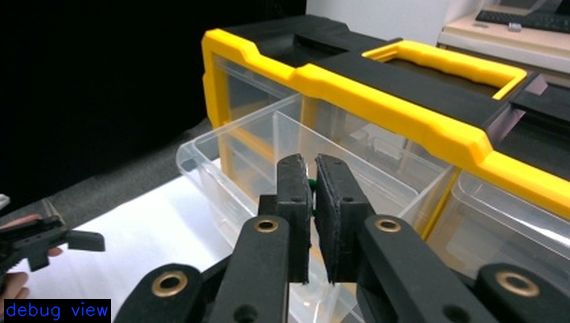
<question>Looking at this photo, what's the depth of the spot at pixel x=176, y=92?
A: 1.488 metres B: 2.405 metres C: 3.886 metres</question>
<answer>A: 1.488 metres</answer>
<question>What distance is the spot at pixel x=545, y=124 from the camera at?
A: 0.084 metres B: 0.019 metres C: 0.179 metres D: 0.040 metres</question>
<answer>C: 0.179 metres</answer>
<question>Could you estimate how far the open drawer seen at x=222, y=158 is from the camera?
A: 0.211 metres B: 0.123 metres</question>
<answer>A: 0.211 metres</answer>
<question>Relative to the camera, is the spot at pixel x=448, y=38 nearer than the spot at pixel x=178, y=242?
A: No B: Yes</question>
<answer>A: No</answer>
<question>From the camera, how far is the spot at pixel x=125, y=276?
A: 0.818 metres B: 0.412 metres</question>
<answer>B: 0.412 metres</answer>
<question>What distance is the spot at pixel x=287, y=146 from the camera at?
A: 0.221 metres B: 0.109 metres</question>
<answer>A: 0.221 metres</answer>
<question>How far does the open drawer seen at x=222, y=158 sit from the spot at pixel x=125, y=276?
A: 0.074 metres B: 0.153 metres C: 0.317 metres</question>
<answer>C: 0.317 metres</answer>
